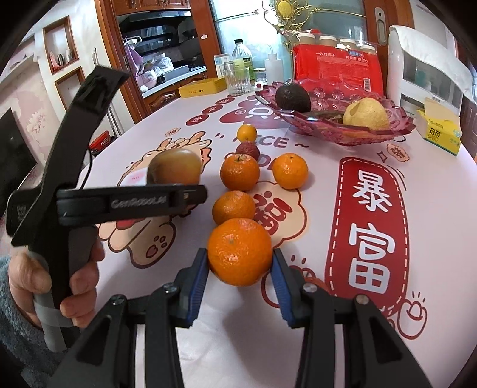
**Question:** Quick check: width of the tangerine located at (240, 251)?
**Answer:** Approx. 39 mm.

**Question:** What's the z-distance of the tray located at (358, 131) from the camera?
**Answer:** Approx. 151 mm.

